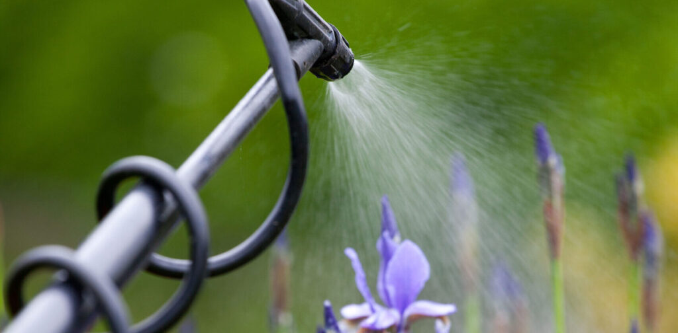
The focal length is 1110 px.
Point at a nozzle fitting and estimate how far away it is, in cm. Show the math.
Location: (335, 60)
Endpoints: (324, 79), (345, 39)
Size in pixels = √((345 − 324)² + (79 − 39)²) = 45 px
Actual size ≈ 2.2 cm
Distance from the camera = focal length × actual size ÷ size in pixels = 1110 × 2.2 ÷ 45 = 54.3 cm
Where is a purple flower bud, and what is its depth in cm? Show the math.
Location: (651, 244)
Endpoints: (649, 211), (653, 278)
Size in pixels = √((653 − 649)² + (278 − 211)²) = 67 px
Actual size ≈ 4.2 cm
Distance from the camera = focal length × actual size ÷ size in pixels = 1110 × 4.2 ÷ 67 = 69.6 cm
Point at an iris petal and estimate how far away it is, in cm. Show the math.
Location: (386, 256)
Endpoints: (384, 303), (386, 231)
Size in pixels = √((386 − 384)² + (303 − 231)²) = 72 px
Actual size ≈ 3.5 cm
Distance from the camera = focal length × actual size ÷ size in pixels = 1110 × 3.5 ÷ 72 = 54.0 cm
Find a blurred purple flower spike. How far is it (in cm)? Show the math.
Location: (551, 188)
Endpoints: (541, 123), (559, 257)
Size in pixels = √((559 − 541)² + (257 − 123)²) = 135 px
Actual size ≈ 7.8 cm
Distance from the camera = focal length × actual size ÷ size in pixels = 1110 × 7.8 ÷ 135 = 64.1 cm
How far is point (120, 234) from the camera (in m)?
0.404
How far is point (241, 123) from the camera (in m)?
0.464
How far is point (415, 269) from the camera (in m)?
0.541
